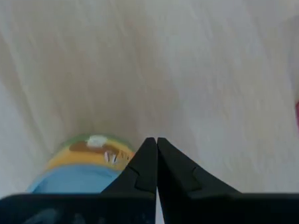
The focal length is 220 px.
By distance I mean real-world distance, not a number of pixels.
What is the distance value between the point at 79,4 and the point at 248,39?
0.087 m

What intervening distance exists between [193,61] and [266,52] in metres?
0.039

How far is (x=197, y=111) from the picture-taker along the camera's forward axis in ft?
0.409

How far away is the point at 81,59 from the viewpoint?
11.3 cm

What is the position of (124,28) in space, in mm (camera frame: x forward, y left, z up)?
(107, 13, 42)

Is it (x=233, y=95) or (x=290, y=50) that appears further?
(x=290, y=50)

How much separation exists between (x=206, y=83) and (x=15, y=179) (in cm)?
13.4

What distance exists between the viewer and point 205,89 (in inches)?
4.73

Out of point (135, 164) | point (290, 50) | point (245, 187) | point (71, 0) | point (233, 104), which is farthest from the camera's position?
point (290, 50)

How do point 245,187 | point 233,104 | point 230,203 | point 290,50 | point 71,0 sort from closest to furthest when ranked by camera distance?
point 230,203 → point 71,0 → point 233,104 → point 245,187 → point 290,50

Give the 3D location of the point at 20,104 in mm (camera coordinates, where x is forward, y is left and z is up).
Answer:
(120, 75, 4)

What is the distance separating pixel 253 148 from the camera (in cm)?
13.4

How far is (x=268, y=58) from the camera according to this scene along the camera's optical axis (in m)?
0.116

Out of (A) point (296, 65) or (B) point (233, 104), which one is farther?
(A) point (296, 65)

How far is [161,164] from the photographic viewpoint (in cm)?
8.5

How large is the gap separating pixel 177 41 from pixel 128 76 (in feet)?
0.102

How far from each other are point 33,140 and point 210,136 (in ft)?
0.352

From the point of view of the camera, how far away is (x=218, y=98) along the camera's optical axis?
0.402ft

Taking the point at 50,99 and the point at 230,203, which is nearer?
the point at 230,203

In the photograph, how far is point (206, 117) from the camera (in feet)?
0.414

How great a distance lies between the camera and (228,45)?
0.113m

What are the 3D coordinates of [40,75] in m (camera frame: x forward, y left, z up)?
(0.115, 0.060, 0.020)

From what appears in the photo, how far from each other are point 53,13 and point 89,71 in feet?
0.110
